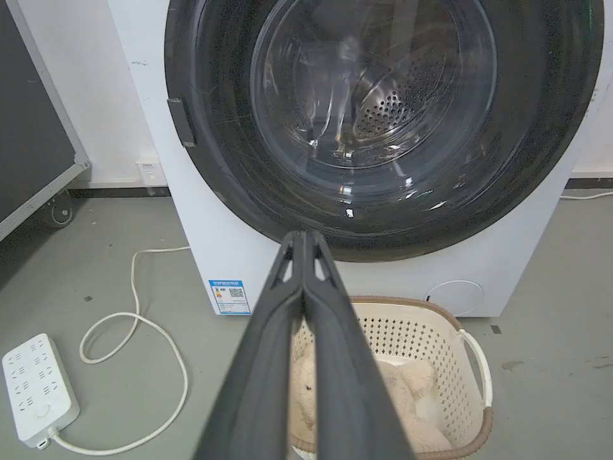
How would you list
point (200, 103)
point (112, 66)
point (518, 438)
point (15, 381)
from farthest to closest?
1. point (112, 66)
2. point (15, 381)
3. point (518, 438)
4. point (200, 103)

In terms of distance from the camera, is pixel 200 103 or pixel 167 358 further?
pixel 167 358

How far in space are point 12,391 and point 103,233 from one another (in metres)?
0.555

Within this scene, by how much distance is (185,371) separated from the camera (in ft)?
2.073

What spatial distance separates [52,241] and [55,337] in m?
0.460

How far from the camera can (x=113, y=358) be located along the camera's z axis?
0.674 m

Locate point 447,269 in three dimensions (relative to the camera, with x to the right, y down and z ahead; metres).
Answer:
(0.255, 0.072, 0.565)

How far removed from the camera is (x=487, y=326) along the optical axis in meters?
0.671

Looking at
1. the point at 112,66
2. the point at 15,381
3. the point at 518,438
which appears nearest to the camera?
the point at 518,438

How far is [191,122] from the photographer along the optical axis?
39.4 cm

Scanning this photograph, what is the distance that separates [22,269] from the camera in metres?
0.940

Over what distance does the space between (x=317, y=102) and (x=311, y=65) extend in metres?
0.051

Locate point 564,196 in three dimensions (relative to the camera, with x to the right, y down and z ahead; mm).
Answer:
(863, -111, 1004)

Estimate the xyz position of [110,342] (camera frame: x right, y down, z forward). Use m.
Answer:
(-0.439, 0.254, 0.706)

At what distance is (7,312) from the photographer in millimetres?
805

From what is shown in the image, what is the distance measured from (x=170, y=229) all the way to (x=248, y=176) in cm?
69.1

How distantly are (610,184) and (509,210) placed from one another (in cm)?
96.9

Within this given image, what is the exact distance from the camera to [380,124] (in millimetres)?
459

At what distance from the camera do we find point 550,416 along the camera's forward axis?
20.51 inches

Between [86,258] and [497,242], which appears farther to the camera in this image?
[86,258]

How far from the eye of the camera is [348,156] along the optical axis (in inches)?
19.38

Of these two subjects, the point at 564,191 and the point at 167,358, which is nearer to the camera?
the point at 167,358

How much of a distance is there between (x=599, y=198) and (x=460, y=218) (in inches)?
36.80
